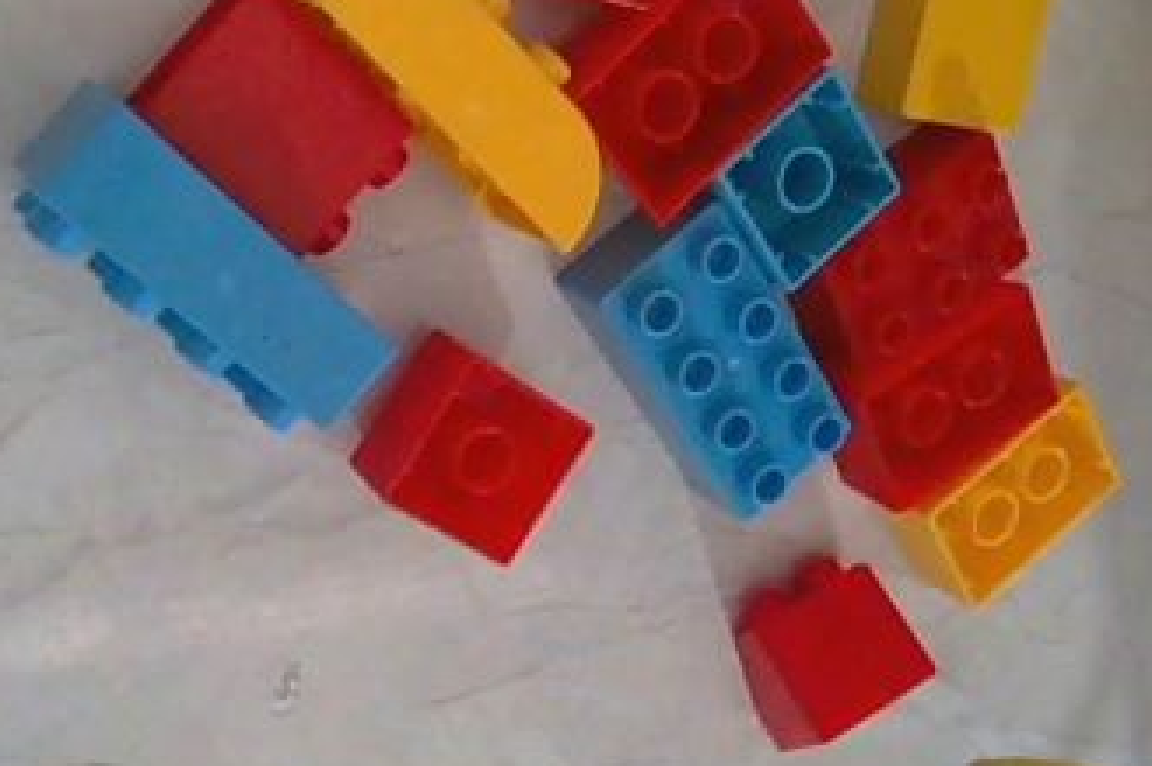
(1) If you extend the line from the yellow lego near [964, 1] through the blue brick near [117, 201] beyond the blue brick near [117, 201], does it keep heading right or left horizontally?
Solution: left
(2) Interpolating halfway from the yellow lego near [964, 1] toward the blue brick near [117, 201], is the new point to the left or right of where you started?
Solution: left
